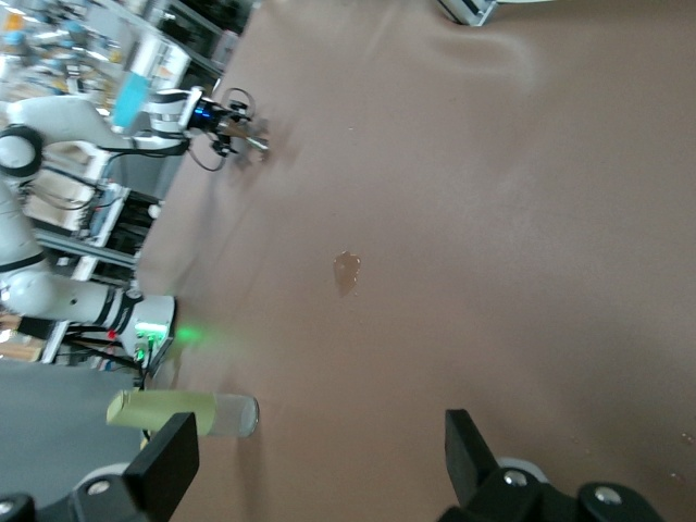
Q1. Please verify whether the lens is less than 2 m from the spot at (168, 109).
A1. Yes

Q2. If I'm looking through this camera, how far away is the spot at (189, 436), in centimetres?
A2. 14.3 cm

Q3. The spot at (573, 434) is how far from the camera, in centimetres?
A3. 37.4 cm

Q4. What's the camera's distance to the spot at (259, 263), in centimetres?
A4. 92.8 cm

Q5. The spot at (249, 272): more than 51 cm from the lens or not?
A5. Yes

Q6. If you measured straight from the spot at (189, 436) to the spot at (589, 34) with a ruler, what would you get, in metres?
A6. 0.565 m

